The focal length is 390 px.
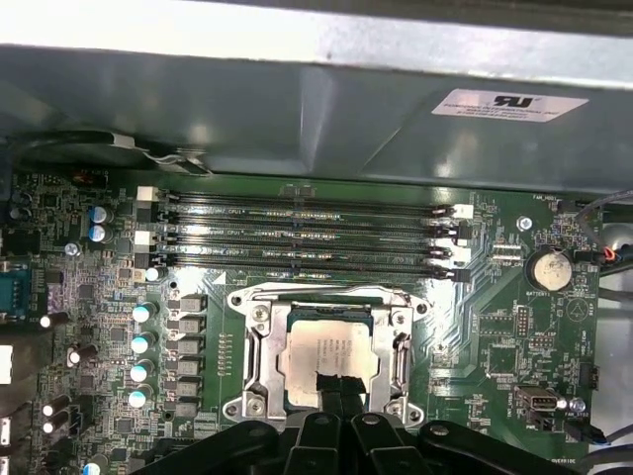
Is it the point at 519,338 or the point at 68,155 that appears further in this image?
the point at 519,338

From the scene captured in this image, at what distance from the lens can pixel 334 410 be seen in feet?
0.423

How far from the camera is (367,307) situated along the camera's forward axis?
0.197m

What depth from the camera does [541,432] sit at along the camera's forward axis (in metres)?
0.208

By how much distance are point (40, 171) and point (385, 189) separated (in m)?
0.173

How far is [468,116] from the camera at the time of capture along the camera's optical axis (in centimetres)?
9.9

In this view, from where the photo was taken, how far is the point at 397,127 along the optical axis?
113mm

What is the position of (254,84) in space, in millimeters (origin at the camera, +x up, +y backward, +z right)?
(38, -93, -14)

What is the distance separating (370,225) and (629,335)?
0.168 m

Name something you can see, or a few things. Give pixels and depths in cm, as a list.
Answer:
- green motherboard (495,327): 20.6 cm
- cpu (325,359): 19.4 cm

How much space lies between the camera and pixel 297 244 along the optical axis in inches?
7.78

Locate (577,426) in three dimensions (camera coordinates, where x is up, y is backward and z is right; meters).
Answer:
(-0.096, -0.203, 0.137)

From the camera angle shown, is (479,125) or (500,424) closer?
(479,125)

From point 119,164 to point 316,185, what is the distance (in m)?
0.097

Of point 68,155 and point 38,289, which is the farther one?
point 38,289

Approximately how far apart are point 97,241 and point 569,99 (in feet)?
0.633

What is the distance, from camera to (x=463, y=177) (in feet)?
0.608

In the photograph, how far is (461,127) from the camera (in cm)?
10.9
